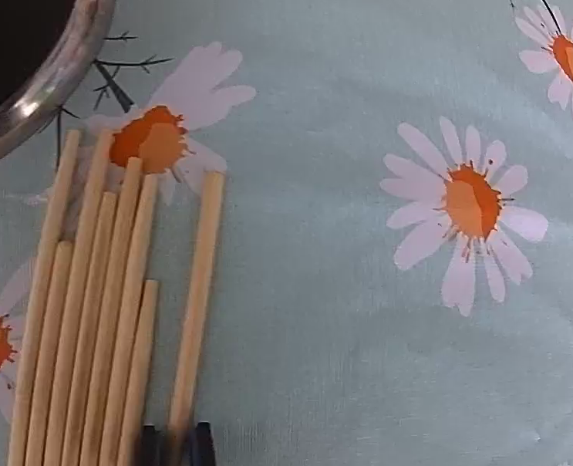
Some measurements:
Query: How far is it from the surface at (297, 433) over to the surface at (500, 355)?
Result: 71 mm
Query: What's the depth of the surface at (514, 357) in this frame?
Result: 139 mm
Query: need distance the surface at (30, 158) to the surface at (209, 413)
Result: 90 mm
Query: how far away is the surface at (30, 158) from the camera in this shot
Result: 124 mm
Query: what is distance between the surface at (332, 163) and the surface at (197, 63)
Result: 50 mm
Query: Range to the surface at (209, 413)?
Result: 120 mm
